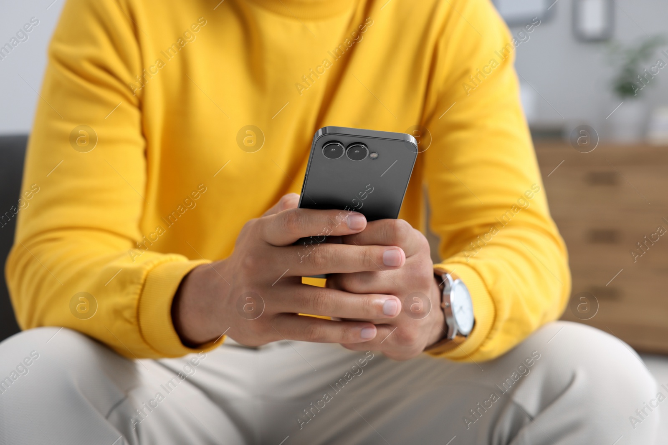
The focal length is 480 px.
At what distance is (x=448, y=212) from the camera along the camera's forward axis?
0.70 m

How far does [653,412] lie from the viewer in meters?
0.46

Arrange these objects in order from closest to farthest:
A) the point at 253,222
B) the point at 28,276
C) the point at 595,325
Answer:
the point at 253,222 < the point at 28,276 < the point at 595,325

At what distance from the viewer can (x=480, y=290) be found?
54 centimetres

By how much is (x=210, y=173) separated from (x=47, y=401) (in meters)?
0.35

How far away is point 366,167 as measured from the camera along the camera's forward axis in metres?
0.39

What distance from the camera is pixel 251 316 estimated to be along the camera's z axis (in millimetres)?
448

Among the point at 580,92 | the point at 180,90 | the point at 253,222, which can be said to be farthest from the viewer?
the point at 580,92

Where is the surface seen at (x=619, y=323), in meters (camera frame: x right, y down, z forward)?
(0.91, 0.32, 1.54)

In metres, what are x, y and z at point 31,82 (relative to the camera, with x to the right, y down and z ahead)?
(-0.86, -0.39, 1.36)

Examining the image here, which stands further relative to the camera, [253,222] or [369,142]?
[253,222]

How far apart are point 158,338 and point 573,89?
195 cm

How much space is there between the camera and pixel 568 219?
1.60m

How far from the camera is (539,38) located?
199 centimetres

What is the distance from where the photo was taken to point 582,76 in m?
1.93

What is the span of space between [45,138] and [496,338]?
0.61 metres

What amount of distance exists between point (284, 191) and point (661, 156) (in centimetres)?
128

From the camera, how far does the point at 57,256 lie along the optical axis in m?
0.56

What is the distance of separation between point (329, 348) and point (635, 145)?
130 centimetres

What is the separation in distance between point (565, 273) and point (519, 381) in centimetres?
20

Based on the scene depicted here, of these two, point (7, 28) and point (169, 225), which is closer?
point (169, 225)

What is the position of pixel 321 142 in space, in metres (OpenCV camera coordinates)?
(-0.01, -0.06, 0.36)

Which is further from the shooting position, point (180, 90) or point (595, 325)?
point (595, 325)
